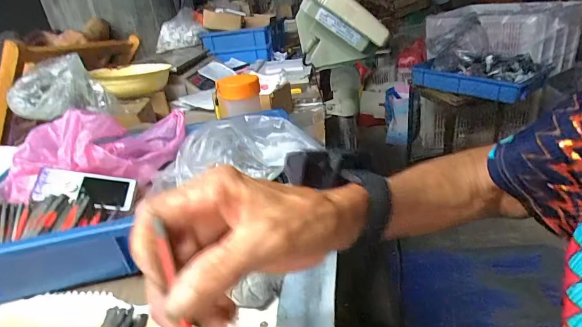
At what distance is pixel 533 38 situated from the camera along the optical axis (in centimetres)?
152.9

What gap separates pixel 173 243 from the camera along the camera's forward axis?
193 millimetres

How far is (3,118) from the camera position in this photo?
857 mm

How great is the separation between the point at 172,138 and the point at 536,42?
1.630 meters

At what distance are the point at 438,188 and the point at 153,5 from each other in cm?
133.3

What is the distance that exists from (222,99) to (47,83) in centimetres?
36.4

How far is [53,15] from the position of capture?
50.62 inches

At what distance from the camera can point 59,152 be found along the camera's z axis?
1.690ft

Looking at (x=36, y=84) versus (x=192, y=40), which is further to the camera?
(x=192, y=40)

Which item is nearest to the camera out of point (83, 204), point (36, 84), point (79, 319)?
point (79, 319)

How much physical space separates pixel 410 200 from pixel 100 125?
49.1 cm

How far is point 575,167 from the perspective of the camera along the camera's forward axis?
228 millimetres

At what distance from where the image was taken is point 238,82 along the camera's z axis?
0.616 metres

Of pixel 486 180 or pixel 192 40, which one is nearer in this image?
pixel 486 180

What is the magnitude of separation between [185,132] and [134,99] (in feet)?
1.090

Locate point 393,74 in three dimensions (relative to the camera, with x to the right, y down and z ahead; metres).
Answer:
(0.692, -0.601, 2.425)

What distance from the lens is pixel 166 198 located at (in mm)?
183

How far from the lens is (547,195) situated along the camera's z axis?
0.850ft

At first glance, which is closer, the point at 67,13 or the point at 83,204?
the point at 83,204

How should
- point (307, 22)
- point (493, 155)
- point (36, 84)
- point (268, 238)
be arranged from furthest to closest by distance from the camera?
point (36, 84), point (307, 22), point (493, 155), point (268, 238)

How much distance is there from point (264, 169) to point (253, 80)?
23.0 cm

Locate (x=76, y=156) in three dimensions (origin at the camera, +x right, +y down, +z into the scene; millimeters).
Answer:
(-304, -10, 515)

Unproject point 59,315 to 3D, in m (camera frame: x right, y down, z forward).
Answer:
(-0.232, 0.153, 0.366)
